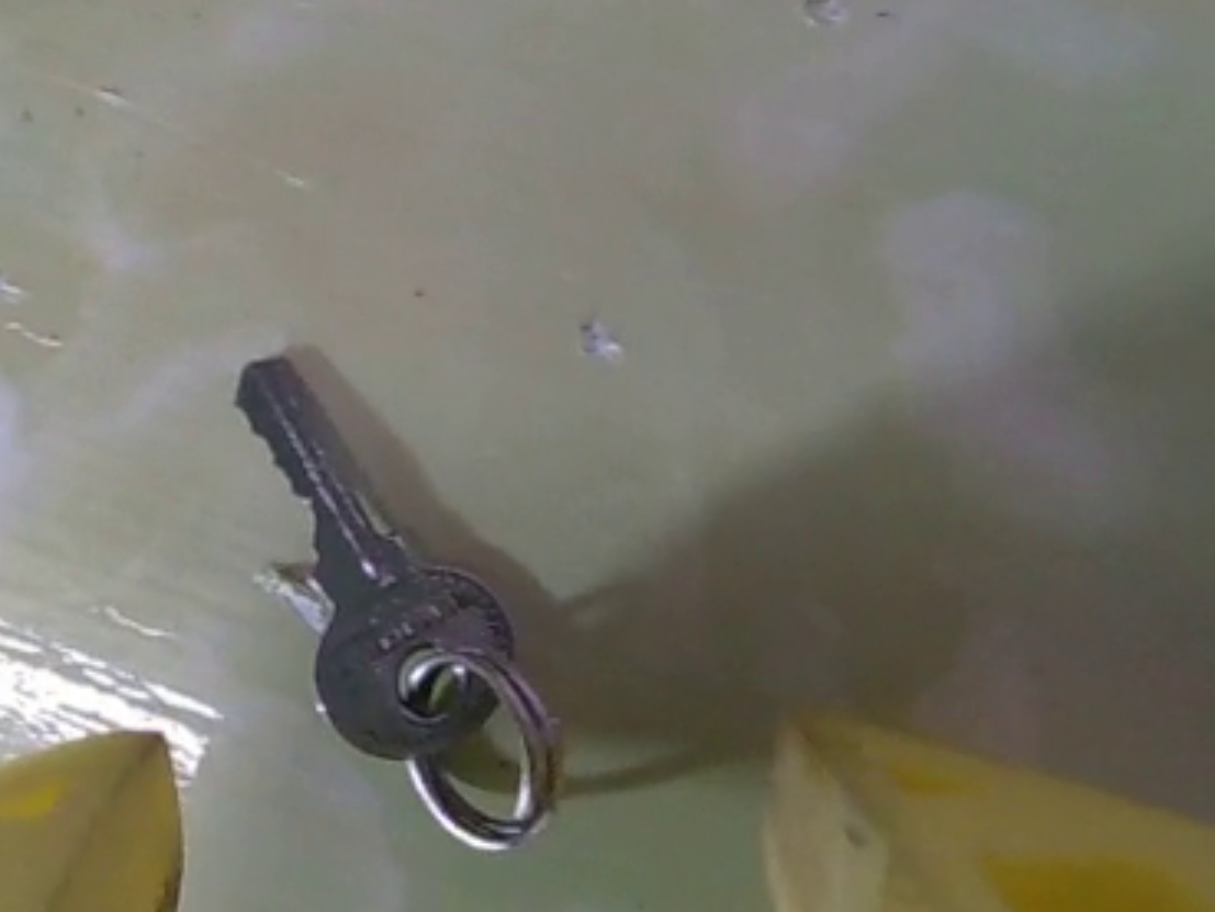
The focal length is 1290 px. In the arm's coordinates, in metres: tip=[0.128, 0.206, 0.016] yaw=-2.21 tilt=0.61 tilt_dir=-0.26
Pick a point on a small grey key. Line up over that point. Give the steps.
Small grey key: at (363, 577)
Going straight down, the gripper lands at: (494, 763)
Gap right in the picture ≈ -0.012 m
Gap up in the picture ≈ 0.014 m
Picture right, in the arm's axes = (cos(yaw), sin(yaw)) = (cos(-2.21), sin(-2.21)) = (-0.597, -0.803)
Picture up, in the arm's axes = (-sin(yaw), cos(yaw)) = (0.803, -0.597)
Move = gap right × picture right + gap up × picture up = -0.012 × (-0.597, -0.803) + 0.014 × (0.803, -0.597) = (0.018, 0.001) m
Goal = tip + move = (0.128, 0.206) + (0.018, 0.001) = (0.146, 0.207) m
Distance to move = √(0.018² + 0.001²) = 0.018 m
Lined up already (within 0.02 m)? 0.018 < 0.02, so yes
